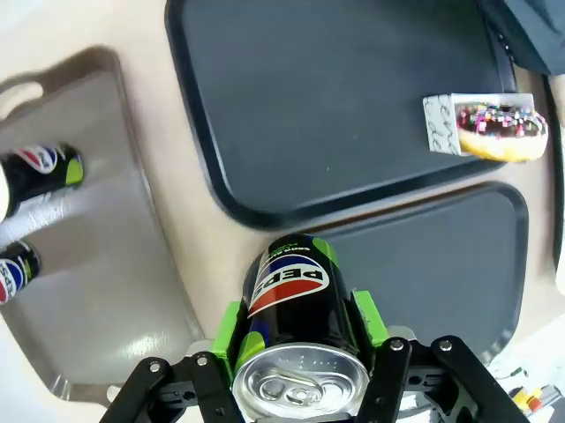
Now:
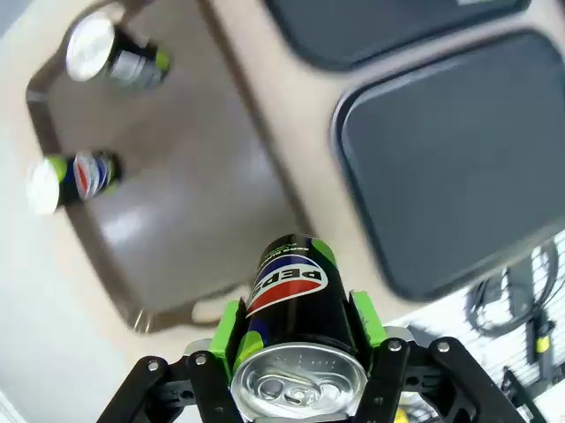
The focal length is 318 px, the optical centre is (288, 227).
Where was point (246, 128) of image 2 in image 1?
[160, 257]
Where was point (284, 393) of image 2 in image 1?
moved
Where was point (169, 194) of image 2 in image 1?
[85, 297]
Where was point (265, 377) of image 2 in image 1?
moved
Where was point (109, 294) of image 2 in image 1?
[33, 365]
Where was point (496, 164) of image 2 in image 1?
[414, 314]
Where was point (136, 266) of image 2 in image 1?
[56, 345]
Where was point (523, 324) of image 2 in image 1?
[427, 406]
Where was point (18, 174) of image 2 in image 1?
out of view
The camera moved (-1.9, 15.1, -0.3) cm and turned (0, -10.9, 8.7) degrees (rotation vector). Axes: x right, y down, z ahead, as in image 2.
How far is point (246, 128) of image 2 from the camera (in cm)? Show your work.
In image 1: (160, 257)
Lens distortion: too large to triangulate
Depth by eye ≈ 32.5 cm
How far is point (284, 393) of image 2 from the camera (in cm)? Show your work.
In image 1: it moved, so can't triangulate
Depth by eye ≈ 9.9 cm
